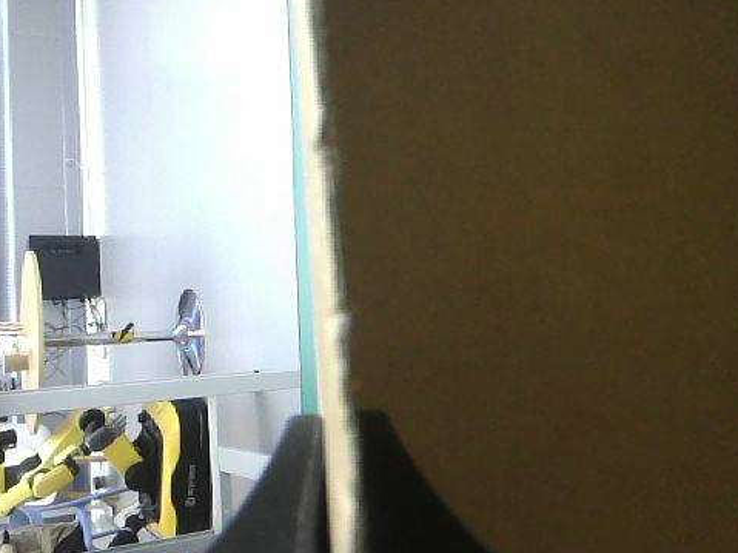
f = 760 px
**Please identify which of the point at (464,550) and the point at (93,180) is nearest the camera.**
the point at (464,550)

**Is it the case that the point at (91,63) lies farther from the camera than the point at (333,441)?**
yes

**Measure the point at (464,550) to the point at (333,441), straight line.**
I get 0.1 ft.

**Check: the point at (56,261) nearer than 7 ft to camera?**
no

